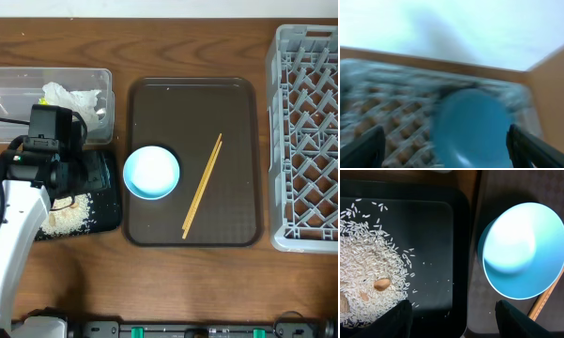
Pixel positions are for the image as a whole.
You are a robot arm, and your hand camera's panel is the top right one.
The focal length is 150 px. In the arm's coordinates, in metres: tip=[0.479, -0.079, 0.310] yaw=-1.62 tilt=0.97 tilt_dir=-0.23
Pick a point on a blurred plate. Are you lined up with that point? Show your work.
Blurred plate: pixel (475, 123)
Going straight down, the gripper lands at: (409, 159)
Error right in the picture ≈ 0.130 m
Error up in the picture ≈ 0.071 m
Picture right, in the arm's axes = (cos(yaw), sin(yaw)) = (cos(-1.62), sin(-1.62)) = (-0.049, -0.999)
Picture up, in the arm's axes = (-sin(yaw), cos(yaw)) = (0.999, -0.049)
Move = error right × picture right + error up × picture up = 0.130 × (-0.049, -0.999) + 0.071 × (0.999, -0.049) = (0.065, -0.133) m
Goal = tip + move = (0.479, -0.079) + (0.065, -0.133) = (0.544, -0.212) m
Distance to move = √(0.065² + (-0.133)²) = 0.148 m
Lined up (within 0.02 m)? 0.148 ≥ 0.02, so no
